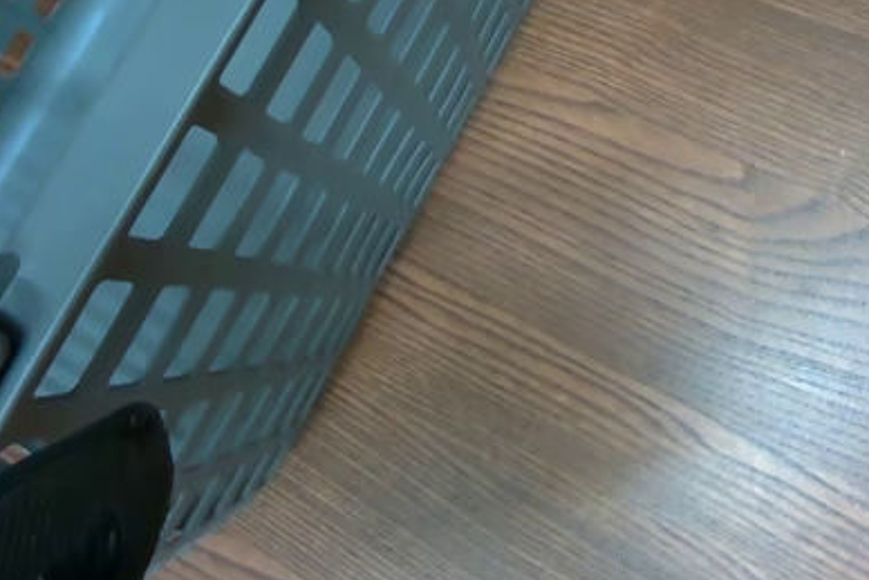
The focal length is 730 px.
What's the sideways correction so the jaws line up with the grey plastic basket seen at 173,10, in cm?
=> I'd say 6.5 centimeters to the left.
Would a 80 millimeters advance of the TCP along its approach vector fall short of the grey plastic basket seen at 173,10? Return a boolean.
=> false
